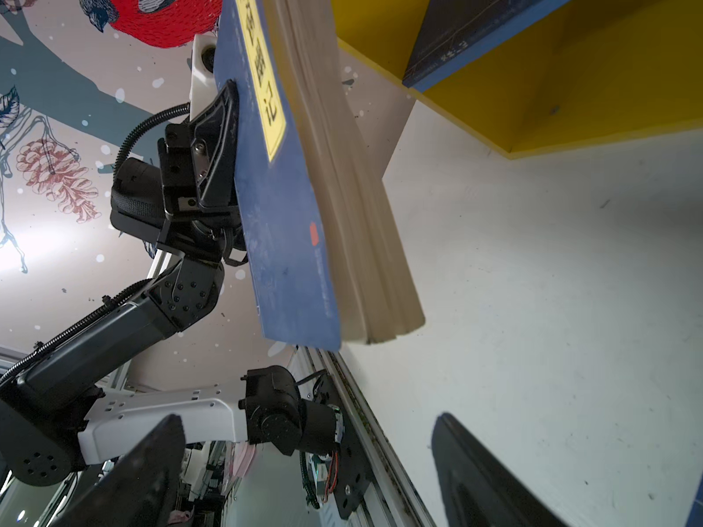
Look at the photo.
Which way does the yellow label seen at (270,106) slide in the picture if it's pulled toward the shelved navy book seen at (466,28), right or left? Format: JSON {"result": "right"}
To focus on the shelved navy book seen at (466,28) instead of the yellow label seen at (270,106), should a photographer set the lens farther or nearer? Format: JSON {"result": "farther"}
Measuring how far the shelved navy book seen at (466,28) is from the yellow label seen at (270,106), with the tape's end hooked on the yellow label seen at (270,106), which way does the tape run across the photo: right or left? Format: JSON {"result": "right"}
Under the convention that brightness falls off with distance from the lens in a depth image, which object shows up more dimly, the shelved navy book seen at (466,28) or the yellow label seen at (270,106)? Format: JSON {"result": "the shelved navy book"}
